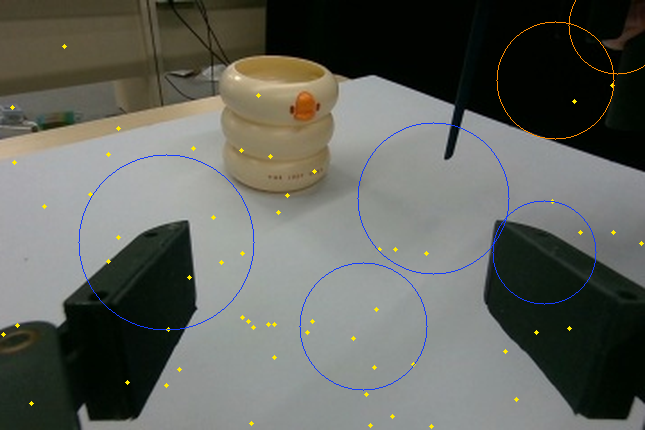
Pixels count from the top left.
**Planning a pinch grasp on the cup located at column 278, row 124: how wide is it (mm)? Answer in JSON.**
{"result_mm": 98}

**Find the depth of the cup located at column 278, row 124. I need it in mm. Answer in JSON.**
{"result_mm": 316}

